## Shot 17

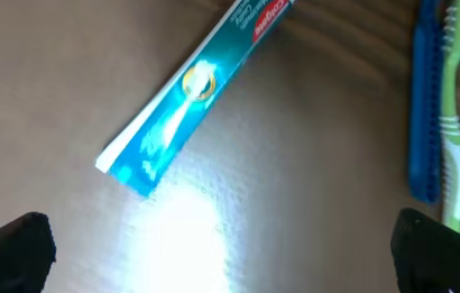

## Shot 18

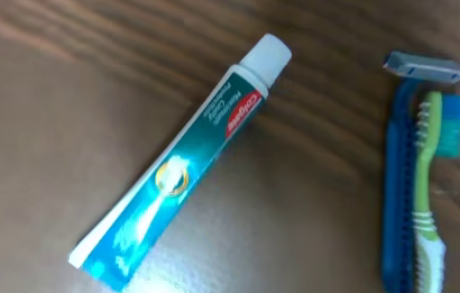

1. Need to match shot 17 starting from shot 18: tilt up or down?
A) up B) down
B
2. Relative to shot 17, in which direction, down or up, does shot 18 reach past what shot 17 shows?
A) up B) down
A
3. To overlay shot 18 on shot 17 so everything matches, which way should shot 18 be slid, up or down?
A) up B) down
A
